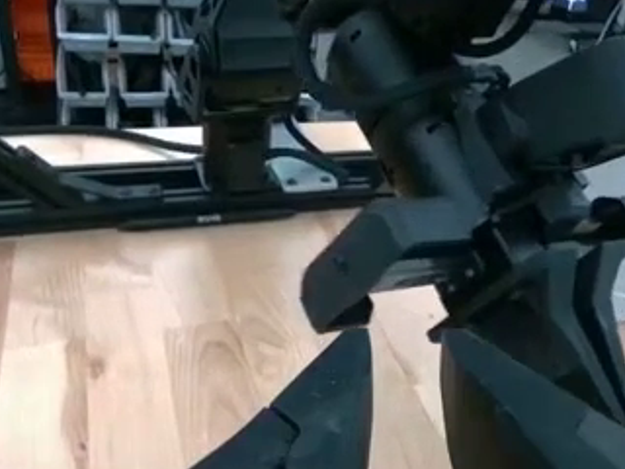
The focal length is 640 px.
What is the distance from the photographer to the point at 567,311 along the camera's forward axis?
22.0 centimetres

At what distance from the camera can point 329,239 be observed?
517 mm

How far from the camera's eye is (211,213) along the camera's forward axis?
1.704 feet

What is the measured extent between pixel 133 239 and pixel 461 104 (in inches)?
12.76

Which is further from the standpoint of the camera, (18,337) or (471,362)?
(18,337)

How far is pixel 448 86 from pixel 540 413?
0.19m

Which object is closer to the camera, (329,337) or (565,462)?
(565,462)

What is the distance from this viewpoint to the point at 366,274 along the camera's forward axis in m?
0.18

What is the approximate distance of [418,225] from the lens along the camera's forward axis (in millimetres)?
185

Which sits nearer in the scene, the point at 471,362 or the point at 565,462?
the point at 565,462

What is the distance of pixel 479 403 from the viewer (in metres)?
0.08

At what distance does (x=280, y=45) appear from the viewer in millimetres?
451

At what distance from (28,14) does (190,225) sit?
2.04 metres

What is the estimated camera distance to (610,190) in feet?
1.31

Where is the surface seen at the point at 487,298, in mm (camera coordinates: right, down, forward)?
(61, 22, 217)

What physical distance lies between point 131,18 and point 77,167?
5.123 feet

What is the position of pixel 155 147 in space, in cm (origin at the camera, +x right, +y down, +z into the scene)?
(-14.8, -8.2, 60.6)

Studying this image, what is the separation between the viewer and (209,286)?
453mm

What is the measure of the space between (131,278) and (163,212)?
7.4cm

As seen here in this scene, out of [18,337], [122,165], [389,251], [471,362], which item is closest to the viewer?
[471,362]

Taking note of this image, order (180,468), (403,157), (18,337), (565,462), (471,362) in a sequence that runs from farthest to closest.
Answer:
(18,337), (180,468), (403,157), (471,362), (565,462)

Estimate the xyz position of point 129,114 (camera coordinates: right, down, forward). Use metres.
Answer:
(-0.601, -0.397, 2.124)

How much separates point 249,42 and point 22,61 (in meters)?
2.16
